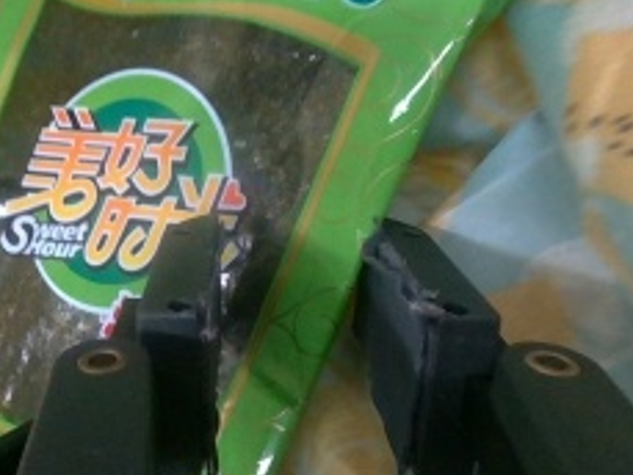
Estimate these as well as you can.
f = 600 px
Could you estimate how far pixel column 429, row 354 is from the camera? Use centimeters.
approximately 7 cm
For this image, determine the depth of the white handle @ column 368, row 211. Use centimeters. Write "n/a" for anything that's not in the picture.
n/a
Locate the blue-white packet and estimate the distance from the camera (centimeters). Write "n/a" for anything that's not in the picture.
n/a
